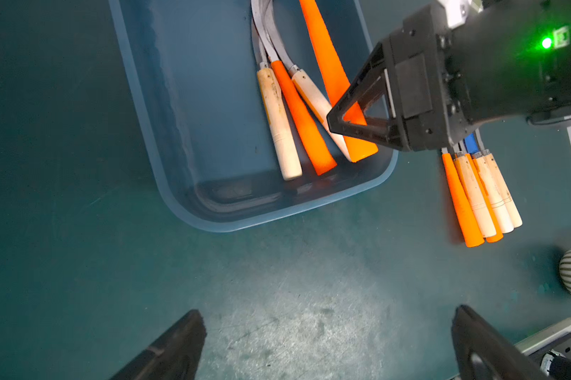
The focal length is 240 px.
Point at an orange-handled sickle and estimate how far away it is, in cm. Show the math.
Position in the image: (321, 159)
Edges: (271, 64), (328, 171)
Size in pixels = √((328 − 271)² + (171 − 64)²) = 121 px
Physical size ≈ 14.5 cm
Distance = focal length × physical size ÷ size in pixels = 240 × 14.5 ÷ 121 = 28.8 cm
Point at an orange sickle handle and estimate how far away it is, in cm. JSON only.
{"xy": [473, 237], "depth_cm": 37.4}
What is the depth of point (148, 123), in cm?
19.4
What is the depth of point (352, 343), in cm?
30.5
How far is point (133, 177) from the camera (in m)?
0.246
